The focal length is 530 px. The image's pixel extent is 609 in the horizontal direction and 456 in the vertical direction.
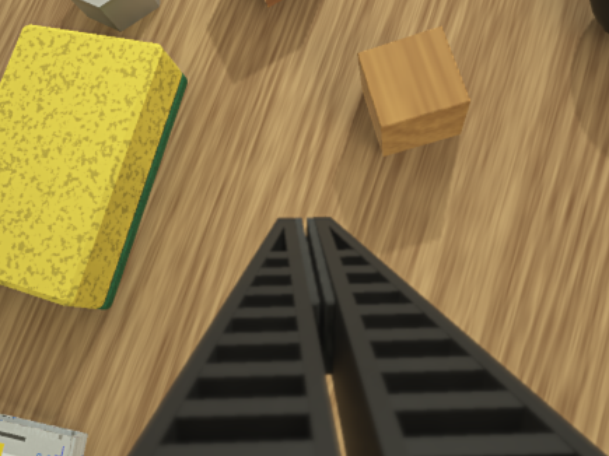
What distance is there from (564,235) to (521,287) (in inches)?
0.94

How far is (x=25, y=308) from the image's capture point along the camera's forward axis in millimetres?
222

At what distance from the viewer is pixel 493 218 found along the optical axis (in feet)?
0.647

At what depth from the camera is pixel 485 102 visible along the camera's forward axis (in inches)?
8.13

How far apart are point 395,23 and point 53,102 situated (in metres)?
0.145

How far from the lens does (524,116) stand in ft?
0.666

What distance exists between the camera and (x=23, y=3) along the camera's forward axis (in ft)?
0.844

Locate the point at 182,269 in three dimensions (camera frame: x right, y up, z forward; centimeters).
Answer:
(-5.0, -1.7, 21.3)

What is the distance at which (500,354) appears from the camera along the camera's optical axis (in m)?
0.188

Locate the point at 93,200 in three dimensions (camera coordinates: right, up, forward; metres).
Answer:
(-0.079, 0.010, 0.192)

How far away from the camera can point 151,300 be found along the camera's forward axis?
213 mm

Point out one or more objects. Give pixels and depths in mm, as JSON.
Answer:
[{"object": "sponge", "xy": [63, 167], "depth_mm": 198}]

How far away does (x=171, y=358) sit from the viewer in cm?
20.7
